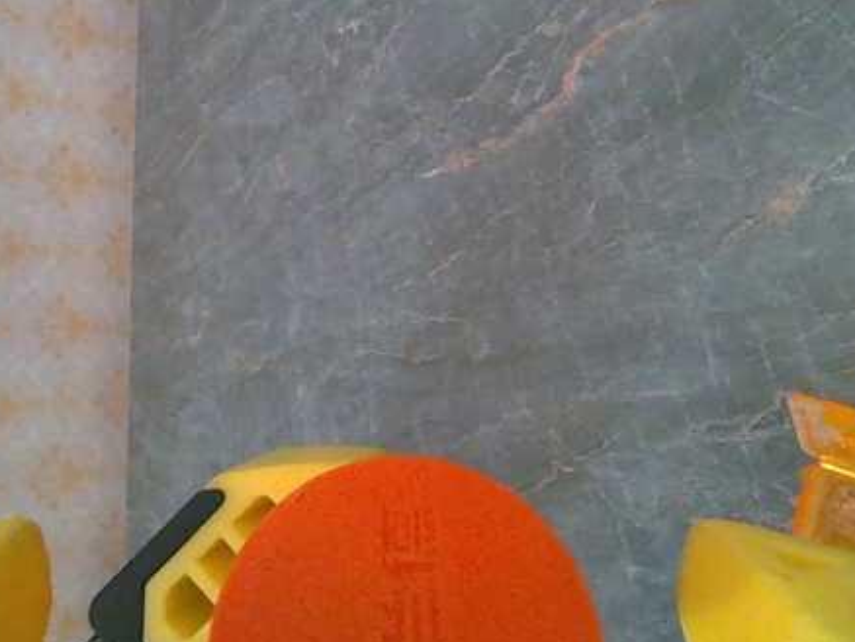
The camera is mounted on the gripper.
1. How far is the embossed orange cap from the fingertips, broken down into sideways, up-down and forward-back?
right by 0.5 cm; down by 0.6 cm; back by 0.2 cm
